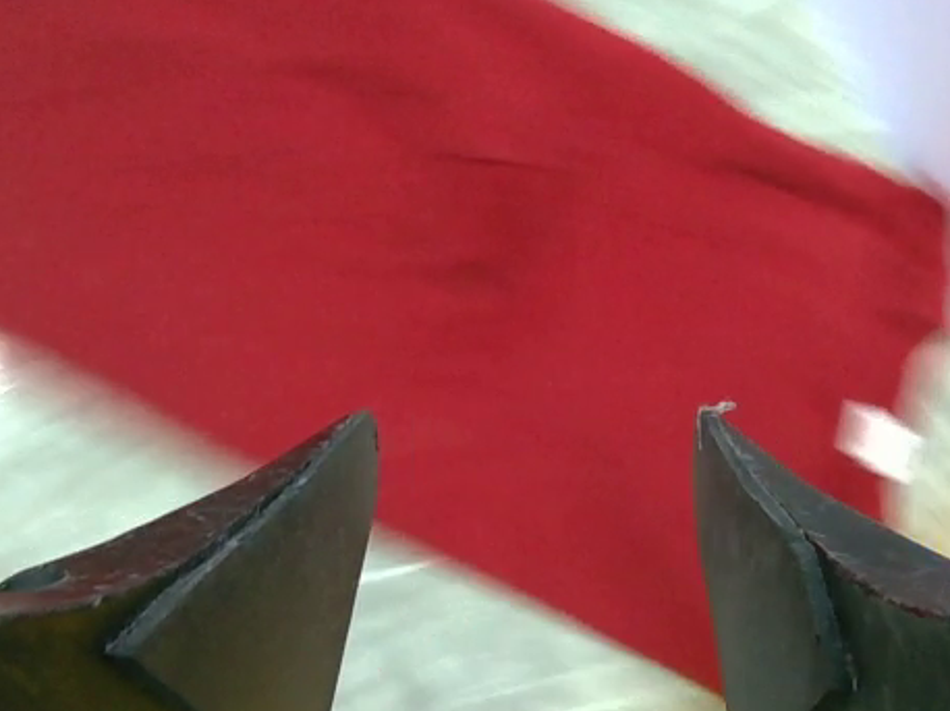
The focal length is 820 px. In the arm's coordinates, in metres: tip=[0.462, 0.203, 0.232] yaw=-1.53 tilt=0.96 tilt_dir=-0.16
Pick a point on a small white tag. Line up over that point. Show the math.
Small white tag: pixel (878, 440)
Where the gripper would land: (419, 400)
Gap right in the image ~ 0.234 m
Gap up in the image ~ -0.023 m
Image right, in the arm's axes = (cos(yaw), sin(yaw)) = (cos(-1.53), sin(-1.53)) = (0.041, -0.999)
Image up, in the arm's axes = (-sin(yaw), cos(yaw)) = (0.999, 0.041)
Move = gap right * image right + gap up * image up = 0.234 * (0.041, -0.999) + (-0.023) * (0.999, 0.041) = (-0.013, -0.235) m
Goal = tip + move = (0.462, 0.203) + (-0.013, -0.235) = (0.449, -0.032) m
Distance to move = sqrt((-0.013)**2 + (-0.235)**2) = 0.235 m
Lined up already (within 0.02 m)? 0.235 >= 0.02, so no
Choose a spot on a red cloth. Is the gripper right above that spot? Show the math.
Red cloth: pixel (222, 137)
Where the gripper would land: (419, 400)
Gap right in the image ~ -0.082 m
Gap up in the image ~ 0.107 m
Image right, in the arm's axes = (cos(yaw), sin(yaw)) = (cos(-1.53), sin(-1.53)) = (0.041, -0.999)
Image up, in the arm's axes = (-sin(yaw), cos(yaw)) = (0.999, 0.041)
Move = gap right * image right + gap up * image up = -0.082 * (0.041, -0.999) + 0.107 * (0.999, 0.041) = (0.104, 0.086) m
Goal = tip + move = (0.462, 0.203) + (0.104, 0.086) = (0.566, 0.289) m
Distance to move = sqrt(0.104**2 + 0.086**2) = 0.135 m
Lined up (within 0.02 m)? 0.135 >= 0.02, so no
